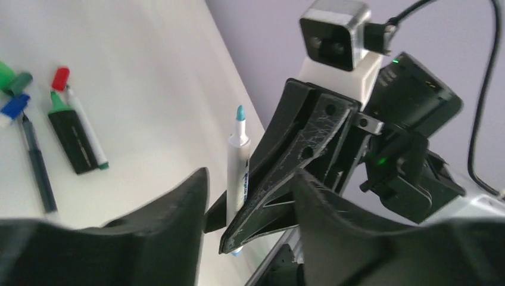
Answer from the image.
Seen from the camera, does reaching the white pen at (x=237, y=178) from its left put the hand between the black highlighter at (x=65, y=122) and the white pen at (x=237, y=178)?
yes
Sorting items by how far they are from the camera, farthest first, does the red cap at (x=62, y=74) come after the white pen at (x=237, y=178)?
no
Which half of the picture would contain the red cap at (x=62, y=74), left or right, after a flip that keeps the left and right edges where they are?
left
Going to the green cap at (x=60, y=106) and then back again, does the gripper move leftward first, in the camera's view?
yes
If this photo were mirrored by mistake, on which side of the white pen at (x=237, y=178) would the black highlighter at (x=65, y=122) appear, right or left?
right
